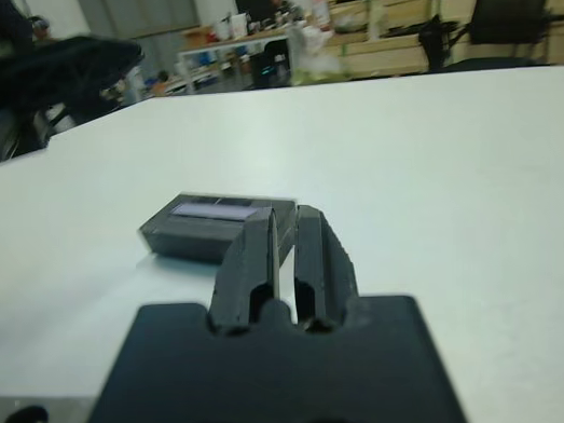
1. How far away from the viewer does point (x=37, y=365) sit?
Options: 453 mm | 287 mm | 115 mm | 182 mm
182 mm
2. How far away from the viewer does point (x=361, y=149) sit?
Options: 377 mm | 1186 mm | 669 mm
377 mm
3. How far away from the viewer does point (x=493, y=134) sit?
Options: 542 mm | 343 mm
343 mm
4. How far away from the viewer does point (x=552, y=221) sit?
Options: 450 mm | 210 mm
210 mm
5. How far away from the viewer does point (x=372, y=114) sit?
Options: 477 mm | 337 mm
477 mm
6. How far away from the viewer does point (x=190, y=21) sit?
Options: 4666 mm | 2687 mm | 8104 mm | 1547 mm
4666 mm
